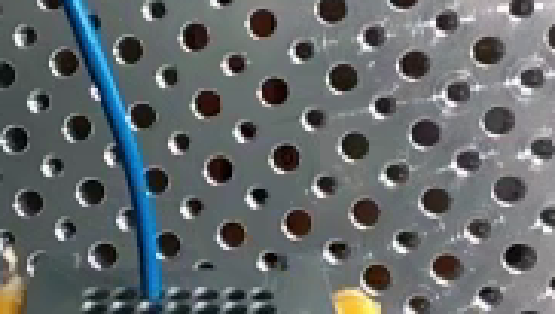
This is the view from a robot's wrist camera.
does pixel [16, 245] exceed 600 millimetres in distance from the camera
Nope
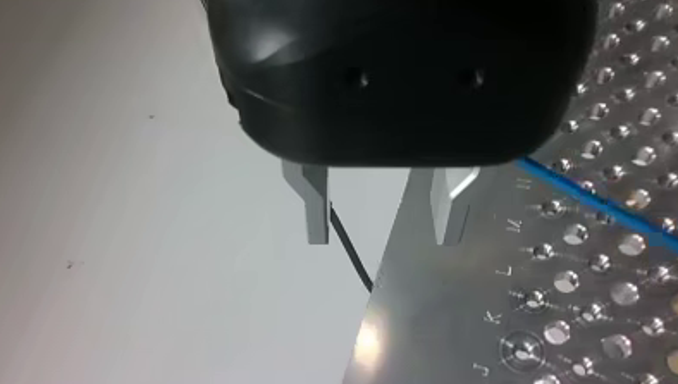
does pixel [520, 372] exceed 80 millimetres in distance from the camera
Yep
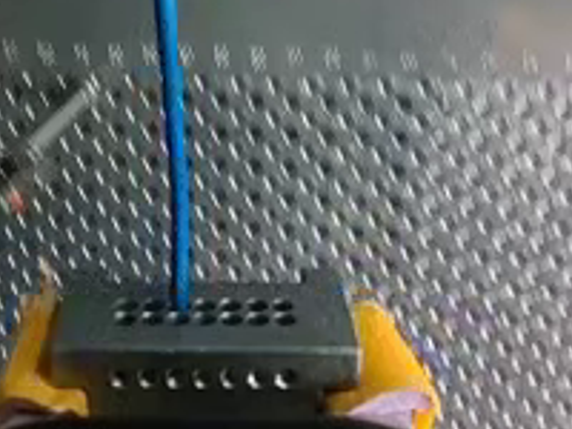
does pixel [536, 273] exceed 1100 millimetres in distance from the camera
Nope
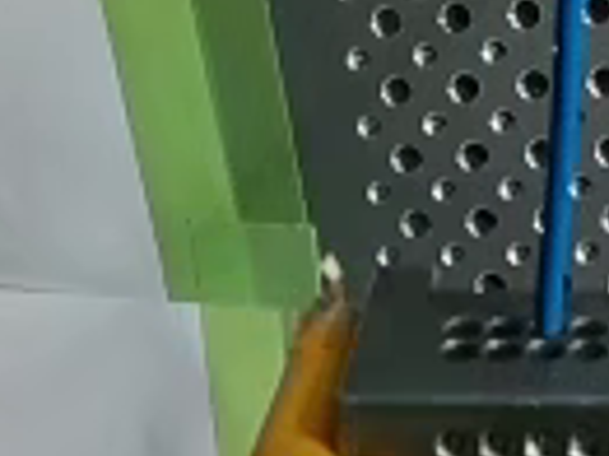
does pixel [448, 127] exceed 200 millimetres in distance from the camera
Yep
